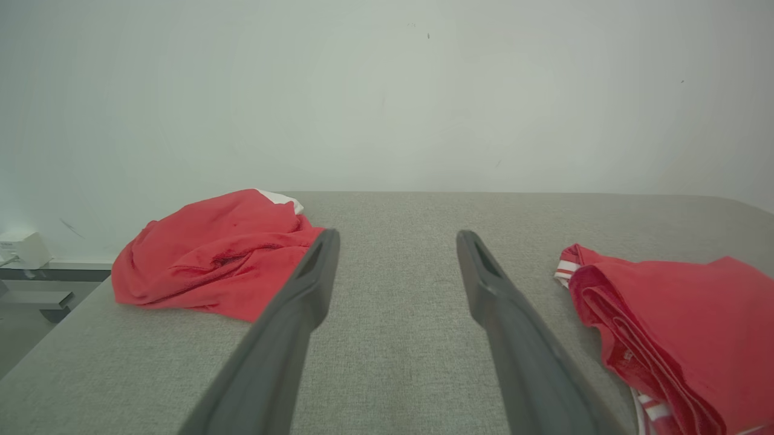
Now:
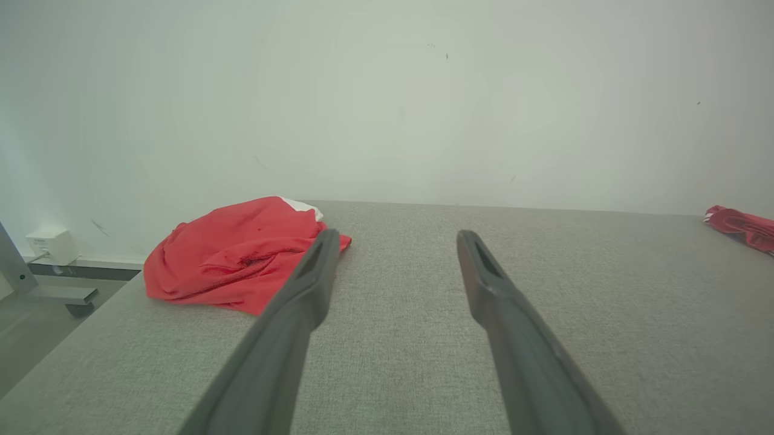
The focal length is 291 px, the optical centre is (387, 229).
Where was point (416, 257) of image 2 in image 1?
[402, 247]
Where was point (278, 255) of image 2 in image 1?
[254, 252]
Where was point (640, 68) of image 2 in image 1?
[624, 47]
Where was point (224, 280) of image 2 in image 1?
[197, 281]
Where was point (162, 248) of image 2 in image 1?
[130, 249]
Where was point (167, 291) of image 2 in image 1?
[136, 296]
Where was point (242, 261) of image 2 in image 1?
[215, 260]
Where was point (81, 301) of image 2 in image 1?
[56, 305]
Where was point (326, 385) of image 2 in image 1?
[310, 388]
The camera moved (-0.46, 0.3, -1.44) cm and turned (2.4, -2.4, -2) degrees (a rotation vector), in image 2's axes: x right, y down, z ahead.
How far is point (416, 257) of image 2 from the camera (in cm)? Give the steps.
Same point in image 1: (402, 247)
Lens distortion: small
Without the rotation = (402, 247) rotated by (-2.4, 2.4, 2) degrees = (413, 260)
Shift in x = 413 - 416 = -3 px, too small to triangulate
Depth by eye ≈ 34.1 cm
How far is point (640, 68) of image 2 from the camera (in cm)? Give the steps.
Same point in image 1: (624, 47)
Lens distortion: too large to triangulate
Depth by eye ≈ 56.5 cm
